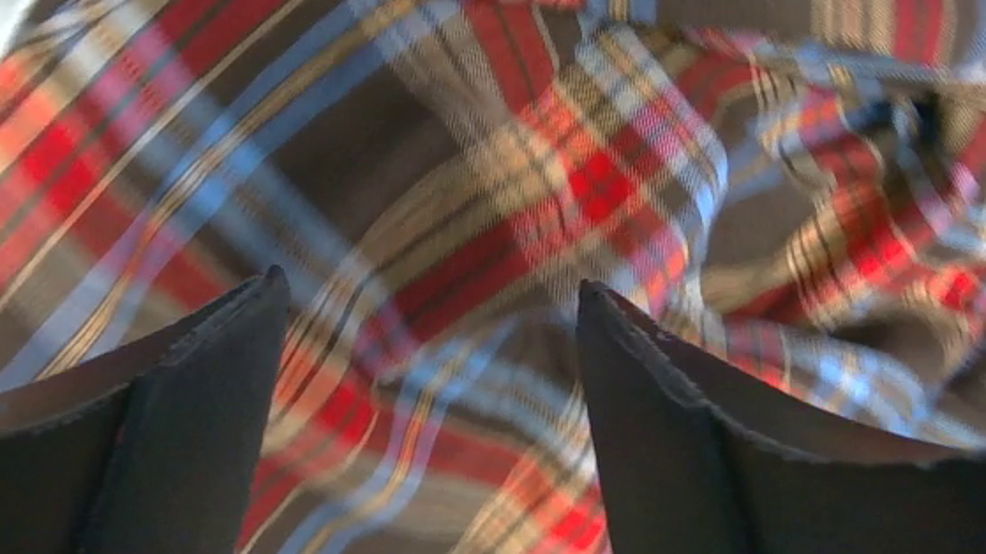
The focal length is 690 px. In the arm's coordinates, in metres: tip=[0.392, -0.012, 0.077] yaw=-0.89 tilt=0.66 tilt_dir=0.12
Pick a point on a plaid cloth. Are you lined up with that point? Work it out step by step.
Plaid cloth: pixel (251, 71)
Where the gripper would land if lowered vertically: (362, 208)
Gap right in the picture ~ -0.028 m
Gap up in the picture ~ 0.040 m
Picture right, in the arm's axes = (cos(yaw), sin(yaw)) = (cos(-0.89), sin(-0.89)) = (0.629, -0.777)
Picture up, in the arm's axes = (-sin(yaw), cos(yaw)) = (0.777, 0.629)
Move = gap right * picture right + gap up * picture up = -0.028 * (0.629, -0.777) + 0.040 * (0.777, 0.629) = (0.013, 0.047) m
Goal = tip + move = (0.392, -0.012) + (0.013, 0.047) = (0.405, 0.035) m
Length of the move = sqrt(0.013**2 + 0.047**2) = 0.049 m
Lined up (within 0.02 m)? 0.049 >= 0.02, so no
